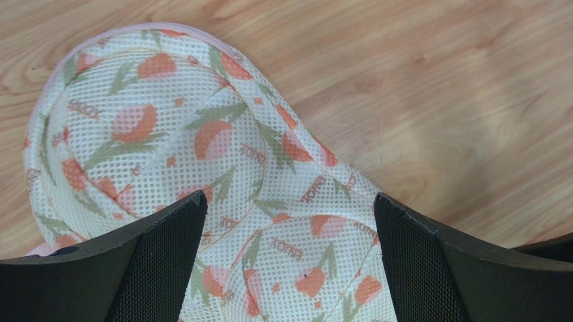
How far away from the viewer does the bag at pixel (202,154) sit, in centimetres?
around 18.2 centimetres
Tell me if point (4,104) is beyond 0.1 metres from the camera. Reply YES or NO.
YES
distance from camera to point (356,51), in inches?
around 9.1 inches
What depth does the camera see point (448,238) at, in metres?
around 0.088 metres
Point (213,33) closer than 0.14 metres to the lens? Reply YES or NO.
NO
